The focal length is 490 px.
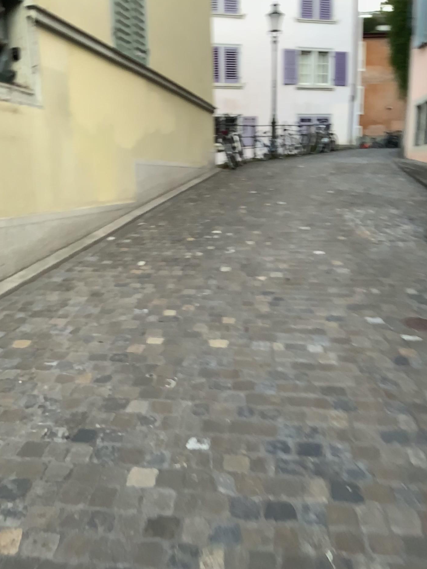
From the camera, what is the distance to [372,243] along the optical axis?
456 centimetres

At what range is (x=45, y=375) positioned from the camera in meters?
2.39

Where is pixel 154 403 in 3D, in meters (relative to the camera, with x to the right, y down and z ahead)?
(-0.26, 0.53, 2.17)

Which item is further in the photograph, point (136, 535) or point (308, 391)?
point (308, 391)

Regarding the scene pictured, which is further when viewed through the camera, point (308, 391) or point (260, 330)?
point (260, 330)

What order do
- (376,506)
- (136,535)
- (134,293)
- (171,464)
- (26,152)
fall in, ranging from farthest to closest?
(26,152)
(134,293)
(171,464)
(376,506)
(136,535)

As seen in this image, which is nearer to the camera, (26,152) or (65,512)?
(65,512)

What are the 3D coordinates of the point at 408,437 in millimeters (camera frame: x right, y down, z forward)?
(769, 604, 1937)

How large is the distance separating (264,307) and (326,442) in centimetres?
136

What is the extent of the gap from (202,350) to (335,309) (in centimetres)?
99

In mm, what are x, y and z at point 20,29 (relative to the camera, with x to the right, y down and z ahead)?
(-1553, -2055, 3892)

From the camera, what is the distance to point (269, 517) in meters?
1.57

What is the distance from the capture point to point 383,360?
251 cm

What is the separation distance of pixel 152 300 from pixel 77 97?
2.58 metres

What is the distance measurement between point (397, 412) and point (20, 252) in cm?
295

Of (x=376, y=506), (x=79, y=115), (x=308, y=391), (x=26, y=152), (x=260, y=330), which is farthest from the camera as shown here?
(x=79, y=115)

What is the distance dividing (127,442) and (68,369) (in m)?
0.69

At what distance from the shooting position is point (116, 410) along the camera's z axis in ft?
6.94

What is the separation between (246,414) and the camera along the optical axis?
209 centimetres

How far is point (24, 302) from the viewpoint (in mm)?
3305

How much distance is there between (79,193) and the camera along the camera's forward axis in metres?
4.82

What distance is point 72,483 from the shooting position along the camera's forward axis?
171 cm

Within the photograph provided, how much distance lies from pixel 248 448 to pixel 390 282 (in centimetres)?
216
